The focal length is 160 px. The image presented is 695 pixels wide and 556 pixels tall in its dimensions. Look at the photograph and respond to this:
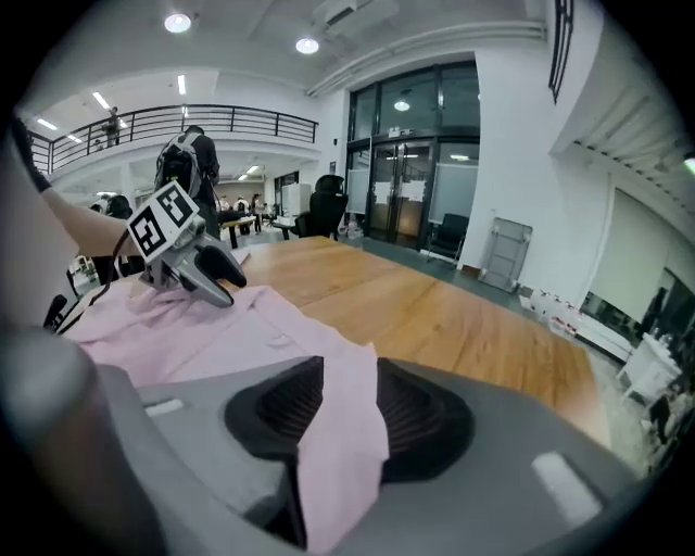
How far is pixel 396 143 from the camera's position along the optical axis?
3.111m

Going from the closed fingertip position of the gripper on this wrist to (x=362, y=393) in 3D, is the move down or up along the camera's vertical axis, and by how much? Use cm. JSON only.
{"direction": "down", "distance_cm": 5.6}

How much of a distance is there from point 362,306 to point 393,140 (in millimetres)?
4426

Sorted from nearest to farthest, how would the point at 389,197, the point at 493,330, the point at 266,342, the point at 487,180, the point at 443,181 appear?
the point at 266,342 → the point at 493,330 → the point at 487,180 → the point at 443,181 → the point at 389,197

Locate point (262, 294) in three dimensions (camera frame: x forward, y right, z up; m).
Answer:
(0.263, -0.150, -0.029)

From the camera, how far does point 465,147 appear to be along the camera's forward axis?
2247mm

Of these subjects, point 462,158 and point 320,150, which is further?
point 320,150

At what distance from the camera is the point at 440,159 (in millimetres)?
2687

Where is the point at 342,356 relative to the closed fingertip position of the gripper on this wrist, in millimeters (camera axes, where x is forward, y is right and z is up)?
(70, 0, -37)

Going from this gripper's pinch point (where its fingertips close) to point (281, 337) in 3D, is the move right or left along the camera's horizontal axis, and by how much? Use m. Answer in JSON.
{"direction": "left", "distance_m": 0.077}

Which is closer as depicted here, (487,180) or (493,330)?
(493,330)

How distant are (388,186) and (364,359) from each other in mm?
4296

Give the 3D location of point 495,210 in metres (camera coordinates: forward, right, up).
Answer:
(2.032, 2.412, 1.120)

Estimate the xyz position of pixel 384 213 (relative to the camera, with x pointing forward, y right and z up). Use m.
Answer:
(3.953, 0.919, 1.652)

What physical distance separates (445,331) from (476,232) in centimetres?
309.9

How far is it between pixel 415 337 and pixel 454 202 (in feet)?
11.847

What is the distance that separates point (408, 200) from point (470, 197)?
1336 millimetres

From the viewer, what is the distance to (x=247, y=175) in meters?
4.752

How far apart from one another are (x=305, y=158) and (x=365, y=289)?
5766 mm

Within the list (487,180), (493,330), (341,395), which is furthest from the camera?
(487,180)

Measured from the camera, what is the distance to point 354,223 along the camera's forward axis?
4.314 metres

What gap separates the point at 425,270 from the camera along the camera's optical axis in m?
2.635

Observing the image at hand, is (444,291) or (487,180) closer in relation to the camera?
(444,291)

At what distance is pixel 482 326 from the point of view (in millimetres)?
237

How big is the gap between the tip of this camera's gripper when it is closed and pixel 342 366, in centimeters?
7.2

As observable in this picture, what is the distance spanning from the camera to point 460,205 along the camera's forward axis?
2681mm

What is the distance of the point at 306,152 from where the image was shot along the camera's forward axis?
14.038 ft
